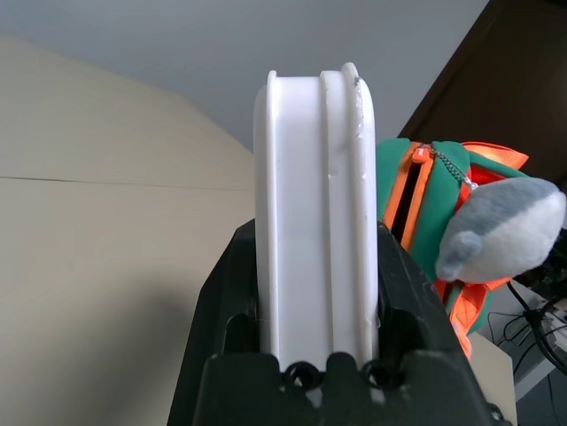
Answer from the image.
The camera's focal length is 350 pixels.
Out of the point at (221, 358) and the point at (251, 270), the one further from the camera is the point at (251, 270).
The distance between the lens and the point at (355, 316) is 8.1 cm.
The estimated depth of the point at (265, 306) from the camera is 8.2 cm.
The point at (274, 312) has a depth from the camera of 8.0 cm.
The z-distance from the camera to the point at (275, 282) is 8.1 cm.
